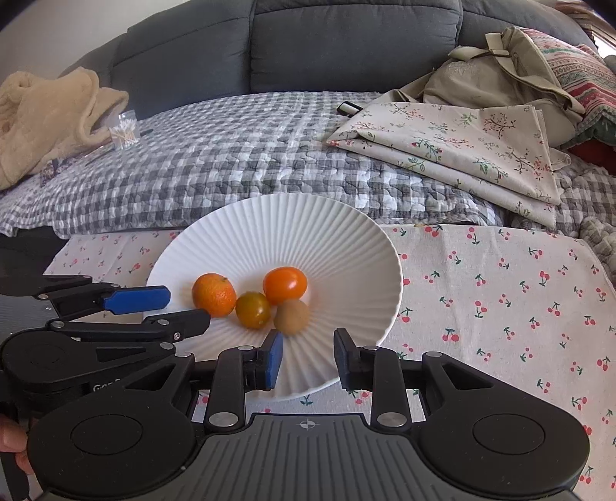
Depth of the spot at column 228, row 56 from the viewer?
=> 656 mm
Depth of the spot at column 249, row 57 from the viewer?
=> 677 mm
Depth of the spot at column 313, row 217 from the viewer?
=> 285 mm
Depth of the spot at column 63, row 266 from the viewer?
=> 340 mm
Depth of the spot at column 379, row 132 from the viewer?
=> 310 mm
